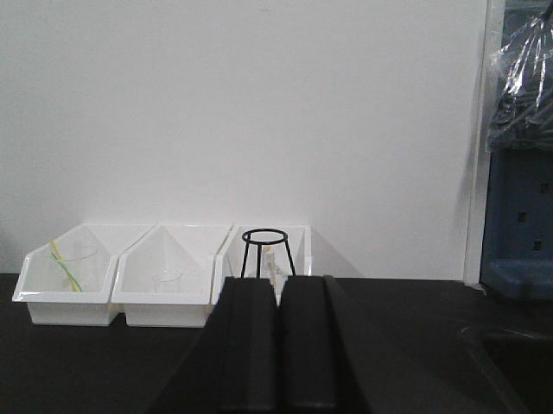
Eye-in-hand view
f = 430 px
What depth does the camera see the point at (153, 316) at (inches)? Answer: approx. 27.1 inches
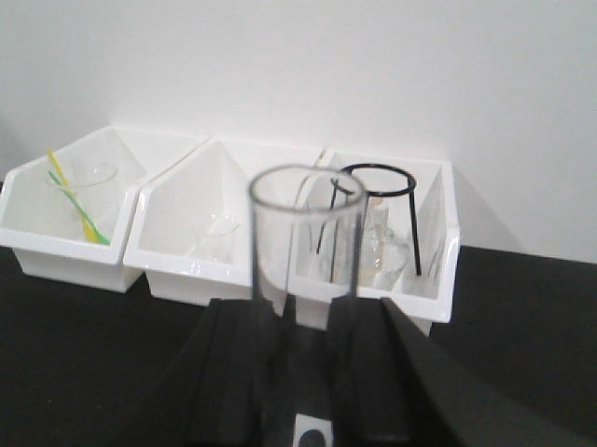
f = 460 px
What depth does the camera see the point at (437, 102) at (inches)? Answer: approx. 21.5 inches
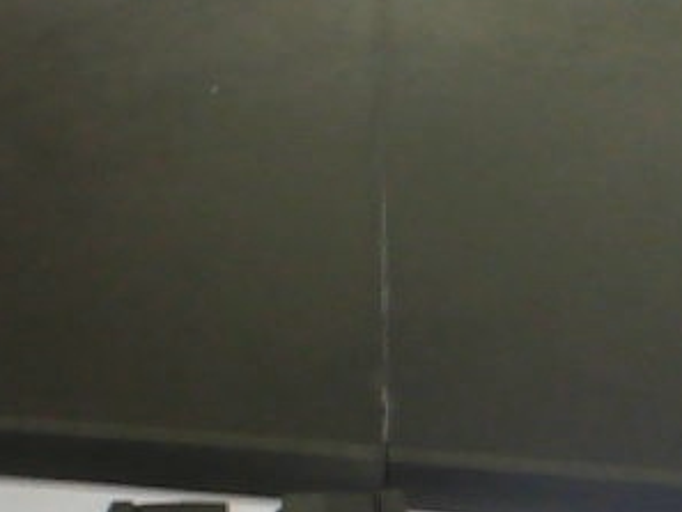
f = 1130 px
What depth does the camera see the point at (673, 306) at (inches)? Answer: approx. 18.4 inches
